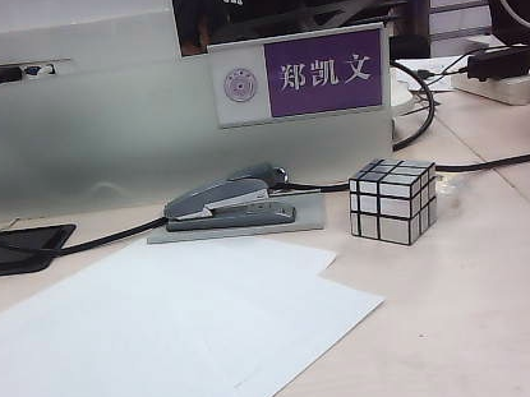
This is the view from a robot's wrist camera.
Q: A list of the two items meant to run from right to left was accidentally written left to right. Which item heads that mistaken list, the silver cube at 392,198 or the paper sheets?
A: the paper sheets
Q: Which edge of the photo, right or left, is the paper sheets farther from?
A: right
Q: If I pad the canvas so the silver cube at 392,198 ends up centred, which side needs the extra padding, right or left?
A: right
